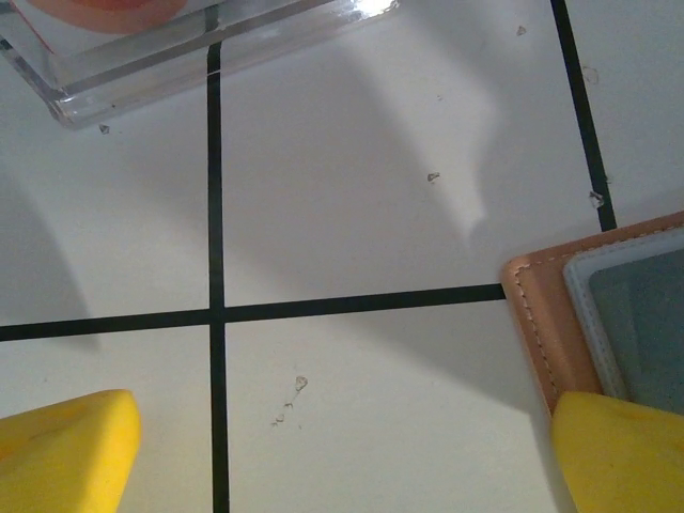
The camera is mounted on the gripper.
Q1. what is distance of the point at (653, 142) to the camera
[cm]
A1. 10.8 cm

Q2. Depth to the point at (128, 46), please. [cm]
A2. 11.5 cm

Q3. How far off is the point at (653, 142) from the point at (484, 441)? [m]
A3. 0.087 m

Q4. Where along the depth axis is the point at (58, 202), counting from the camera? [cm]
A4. 11.6 cm

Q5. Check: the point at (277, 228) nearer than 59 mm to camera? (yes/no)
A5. No

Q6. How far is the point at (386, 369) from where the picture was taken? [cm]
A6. 10.1 cm

